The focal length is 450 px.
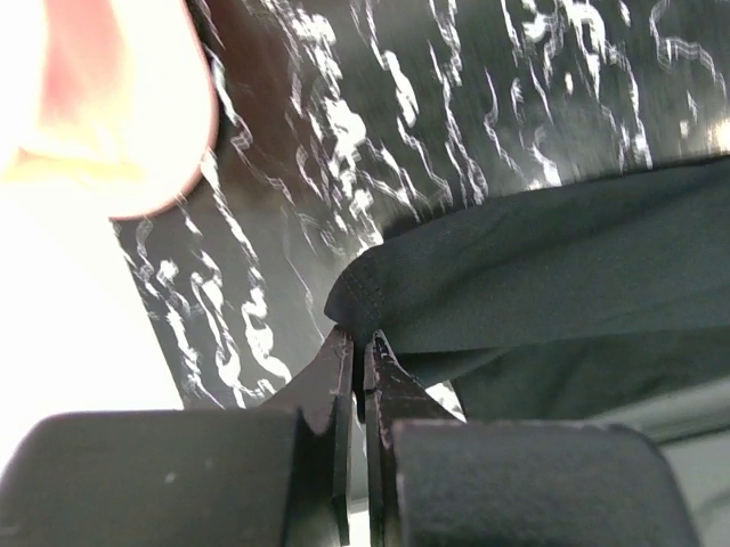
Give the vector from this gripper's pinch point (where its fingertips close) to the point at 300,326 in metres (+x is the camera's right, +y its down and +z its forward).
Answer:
(-0.056, 0.024, 0.243)

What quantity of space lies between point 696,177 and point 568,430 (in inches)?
14.81

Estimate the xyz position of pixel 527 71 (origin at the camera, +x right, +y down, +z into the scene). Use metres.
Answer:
(0.122, -0.157, 0.336)

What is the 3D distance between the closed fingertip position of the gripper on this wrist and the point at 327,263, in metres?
0.235

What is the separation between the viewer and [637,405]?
35.4 centimetres

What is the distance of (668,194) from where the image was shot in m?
0.321

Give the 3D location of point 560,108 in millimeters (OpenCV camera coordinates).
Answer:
(148, -129, 336)

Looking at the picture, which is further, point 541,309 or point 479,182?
point 479,182

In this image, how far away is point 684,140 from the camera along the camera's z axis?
326mm

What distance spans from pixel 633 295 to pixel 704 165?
0.115 m

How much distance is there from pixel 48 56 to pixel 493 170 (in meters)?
0.372

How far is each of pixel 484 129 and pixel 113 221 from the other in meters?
0.336

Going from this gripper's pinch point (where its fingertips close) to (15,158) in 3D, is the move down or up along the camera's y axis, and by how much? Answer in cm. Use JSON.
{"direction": "up", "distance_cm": 8.4}

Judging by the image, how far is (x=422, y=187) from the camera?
1.180 ft

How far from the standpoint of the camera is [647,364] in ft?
1.149

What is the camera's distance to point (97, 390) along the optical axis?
392 millimetres

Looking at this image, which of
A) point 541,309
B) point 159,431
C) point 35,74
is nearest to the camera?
point 159,431

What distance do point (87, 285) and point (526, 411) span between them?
40.2 cm

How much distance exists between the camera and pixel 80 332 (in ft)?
1.259

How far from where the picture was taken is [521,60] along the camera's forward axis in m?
0.335

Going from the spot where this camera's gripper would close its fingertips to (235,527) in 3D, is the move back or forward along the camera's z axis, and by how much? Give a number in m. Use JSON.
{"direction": "back", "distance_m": 0.109}

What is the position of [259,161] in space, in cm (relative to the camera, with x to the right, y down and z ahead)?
(-9.1, -9.9, 37.7)

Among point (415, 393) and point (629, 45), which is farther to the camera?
point (629, 45)

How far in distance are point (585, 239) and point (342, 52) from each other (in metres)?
0.236

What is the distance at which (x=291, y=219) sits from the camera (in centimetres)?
38.0

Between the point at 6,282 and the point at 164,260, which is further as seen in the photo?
the point at 164,260

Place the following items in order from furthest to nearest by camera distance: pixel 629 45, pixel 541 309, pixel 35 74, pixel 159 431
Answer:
pixel 35 74
pixel 629 45
pixel 541 309
pixel 159 431
